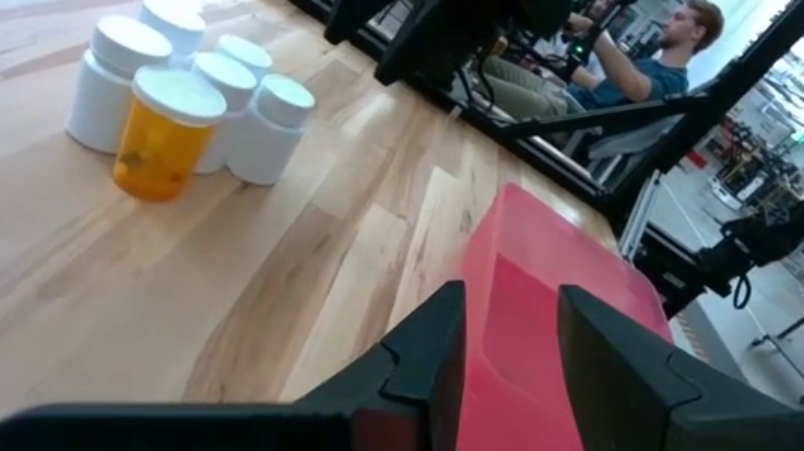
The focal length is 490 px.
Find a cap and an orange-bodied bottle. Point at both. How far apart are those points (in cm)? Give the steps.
Cap: pixel (128, 45), depth ≈ 26.1 cm
Orange-bodied bottle: pixel (178, 108), depth ≈ 25.4 cm
Gap across the image ≈ 4.8 cm
Depth gap = 26.1 - 25.4 = 0.7 cm
Straight-line distance = sqrt(gap across the image^2 + depth gap^2) = sqrt(4.8^2 + 0.7^2) = 4.9 cm
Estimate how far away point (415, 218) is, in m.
0.453
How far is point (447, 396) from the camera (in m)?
0.073
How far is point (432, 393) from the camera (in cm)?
6.2
